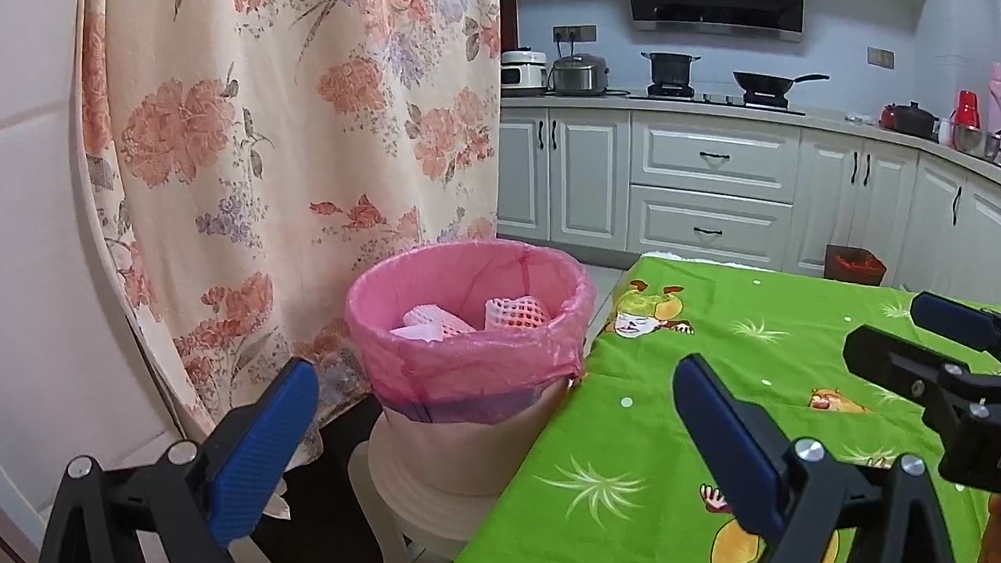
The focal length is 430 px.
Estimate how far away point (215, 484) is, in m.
0.059
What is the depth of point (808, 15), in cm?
154.8
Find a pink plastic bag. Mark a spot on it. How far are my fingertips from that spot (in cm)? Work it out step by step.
Where the fingertips would meet: at (495, 353), depth ≈ 13.1 cm
Pink plastic bag: at (480, 378), depth ≈ 32.0 cm
Ahead = object depth - fingertip depth = 32.0 - 13.1 = 18.9 cm
Right of the fingertips ≈ -1.1 cm
Down from the fingertips ≈ 7.1 cm
Straight-line distance = √(ahead² + right² + down²) = √(18.9² + (-1.1)² + 7.1²) = 20.2 cm
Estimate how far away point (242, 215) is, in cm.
35.2
